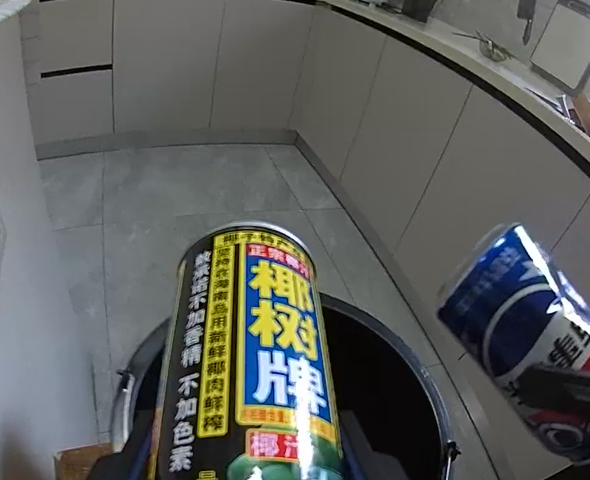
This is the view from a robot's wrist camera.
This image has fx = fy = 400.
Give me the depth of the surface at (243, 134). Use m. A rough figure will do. 1.9
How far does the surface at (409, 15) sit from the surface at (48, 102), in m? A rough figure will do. 1.7
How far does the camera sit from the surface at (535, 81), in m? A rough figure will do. 1.2
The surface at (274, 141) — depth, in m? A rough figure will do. 2.0
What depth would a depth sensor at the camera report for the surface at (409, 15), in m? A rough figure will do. 1.7
